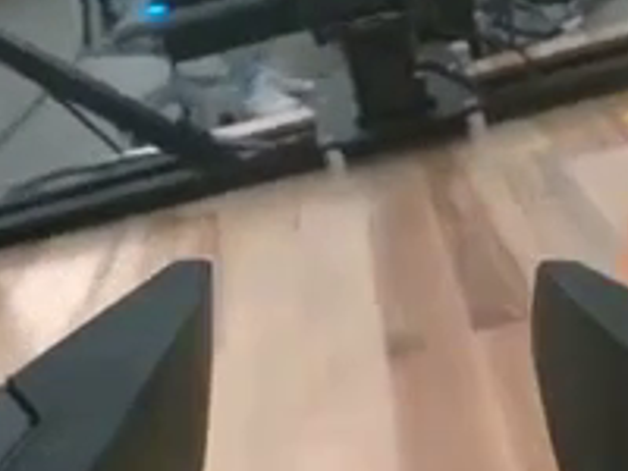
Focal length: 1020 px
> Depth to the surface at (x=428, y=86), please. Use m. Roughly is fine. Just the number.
0.76
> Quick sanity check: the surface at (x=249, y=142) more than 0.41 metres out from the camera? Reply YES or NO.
YES.
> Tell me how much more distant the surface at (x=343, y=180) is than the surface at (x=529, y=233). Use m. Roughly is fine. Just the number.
0.15
